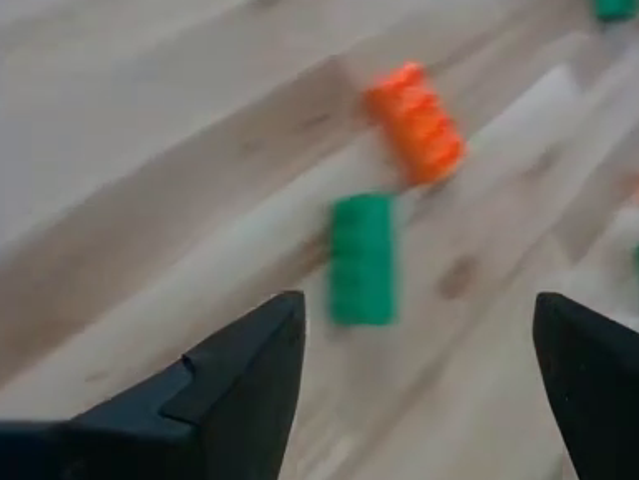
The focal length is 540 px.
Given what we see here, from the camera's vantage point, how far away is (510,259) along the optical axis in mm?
348

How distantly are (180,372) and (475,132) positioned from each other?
30.6 centimetres

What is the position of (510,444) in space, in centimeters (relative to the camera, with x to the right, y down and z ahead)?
(12.3, 13.1, 33.6)

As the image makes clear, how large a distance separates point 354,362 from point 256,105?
0.141 metres

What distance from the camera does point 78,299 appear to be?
226 millimetres

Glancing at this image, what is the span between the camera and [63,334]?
222 mm

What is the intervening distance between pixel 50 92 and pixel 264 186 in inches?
3.81

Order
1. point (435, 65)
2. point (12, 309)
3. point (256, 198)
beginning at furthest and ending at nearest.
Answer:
1. point (435, 65)
2. point (256, 198)
3. point (12, 309)

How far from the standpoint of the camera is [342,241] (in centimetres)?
27.1

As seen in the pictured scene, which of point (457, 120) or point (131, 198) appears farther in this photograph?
point (457, 120)

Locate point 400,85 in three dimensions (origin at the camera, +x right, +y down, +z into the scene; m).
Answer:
(0.045, -0.084, 0.288)

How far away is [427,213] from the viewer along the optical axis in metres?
0.316

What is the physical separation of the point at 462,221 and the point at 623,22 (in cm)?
27.7

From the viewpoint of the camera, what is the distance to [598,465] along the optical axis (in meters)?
0.080

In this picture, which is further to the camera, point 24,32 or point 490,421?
point 490,421

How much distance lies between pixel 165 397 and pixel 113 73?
205 mm

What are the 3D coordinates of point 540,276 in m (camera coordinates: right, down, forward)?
(0.154, 0.026, 0.361)

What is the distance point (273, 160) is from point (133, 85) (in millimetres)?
70

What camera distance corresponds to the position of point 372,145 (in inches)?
11.83

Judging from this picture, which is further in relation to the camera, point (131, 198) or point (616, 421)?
point (131, 198)

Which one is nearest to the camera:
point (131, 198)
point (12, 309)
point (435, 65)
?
point (12, 309)

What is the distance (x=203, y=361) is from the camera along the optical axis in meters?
0.076

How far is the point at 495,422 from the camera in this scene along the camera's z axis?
0.331 meters
